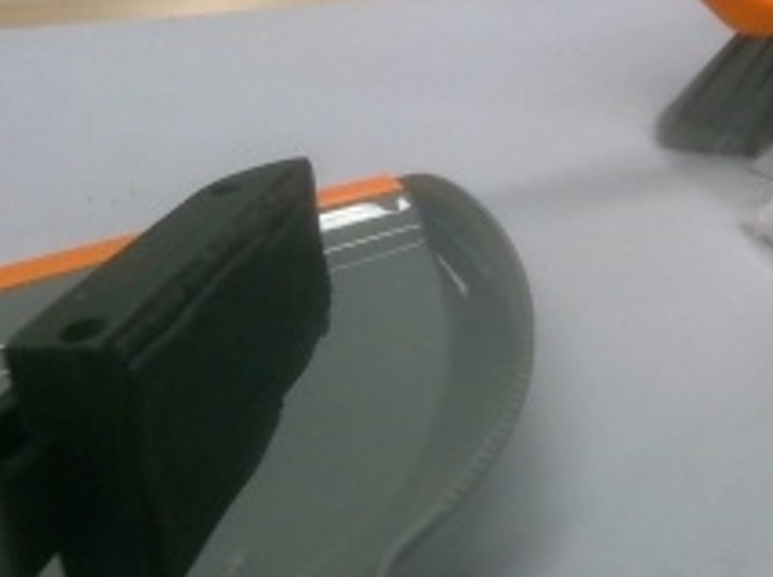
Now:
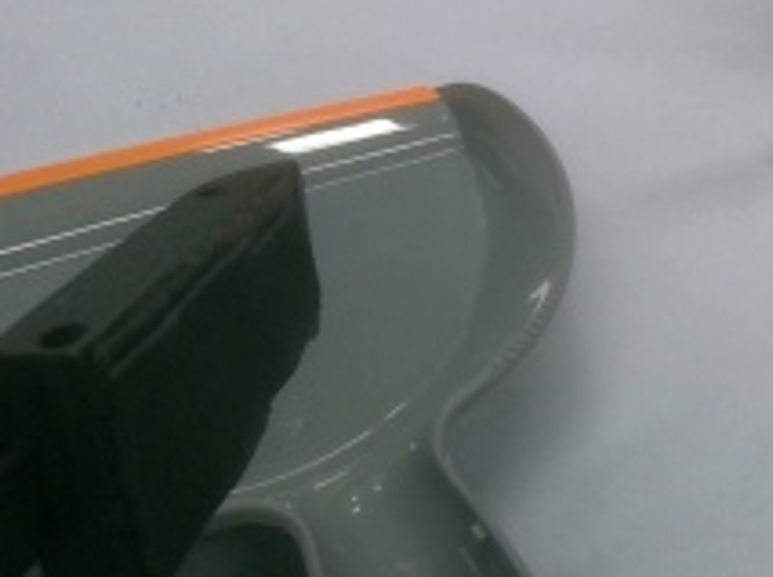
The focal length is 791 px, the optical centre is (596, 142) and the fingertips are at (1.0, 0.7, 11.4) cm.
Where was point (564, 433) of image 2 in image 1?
[522, 557]
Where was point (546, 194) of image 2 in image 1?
[506, 290]
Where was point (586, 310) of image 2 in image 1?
[546, 412]
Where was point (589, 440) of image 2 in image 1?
[553, 562]
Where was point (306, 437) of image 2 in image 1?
[247, 571]
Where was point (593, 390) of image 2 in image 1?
[553, 505]
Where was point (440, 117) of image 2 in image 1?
[403, 208]
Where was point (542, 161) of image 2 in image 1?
[501, 253]
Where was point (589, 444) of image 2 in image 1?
[553, 566]
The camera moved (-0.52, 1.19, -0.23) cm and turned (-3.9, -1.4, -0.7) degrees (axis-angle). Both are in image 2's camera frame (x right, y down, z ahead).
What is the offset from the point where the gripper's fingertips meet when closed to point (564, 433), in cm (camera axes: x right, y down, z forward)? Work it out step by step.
In image 1: (522, 557)
Lens distortion: small
Without the rotation = (522, 557) rotated by (3.9, 1.4, 0.7) degrees = (539, 489)
Parallax in y = 489 - 433 = 56 px
Pixels from centre = 489 - 142 = 347 px
Depth = (focal length × move down - pixels from centre × move ahead) / parallax = (791 × 1.19 - 347 × (-0.23)) / 56 = (941.29 - (-79.81)) / 56 = 1021.1 / 56 = 18.2 cm
Right of the camera = (x - centre x) × depth / focal length = (564 - 596) × 18.2 / 791 = -0.7 cm
Down from the camera = (y - centre y) × depth / focal length = (433 - 142) × 18.2 / 791 = 6.7 cm
From the fingertips = (right, down, depth) - fingertips = (-0.7, 6.7, 18.2) - (1.0, 0.7, 11.4) = (-1.7, 6.0, 6.8) cm
Between the fingers? no
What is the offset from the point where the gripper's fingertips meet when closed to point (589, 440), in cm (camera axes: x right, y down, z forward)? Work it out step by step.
In image 1: (553, 562)
Lens distortion: small
Without the rotation = (553, 562) rotated by (3.9, 1.4, 0.7) degrees = (569, 494)
Parallax in y = 494 - 440 = 54 px
Pixels from centre = 494 - 142 = 352 px
Depth = (focal length × move down - pixels from centre × move ahead) / parallax = (791 × 1.19 - 352 × (-0.23)) / 54 = (941.29 - (-80.96)) / 54 = 1022.25 / 54 = 18.9 cm
Right of the camera = (x - centre x) × depth / focal length = (589 - 596) × 18.9 / 791 = -0.2 cm
Down from the camera = (y - centre y) × depth / focal length = (440 - 142) × 18.9 / 791 = 7.1 cm
From the fingertips = (right, down, depth) - fingertips = (-0.2, 7.1, 18.9) - (1.0, 0.7, 11.4) = (-1.2, 6.4, 7.5) cm
Between the fingers? no
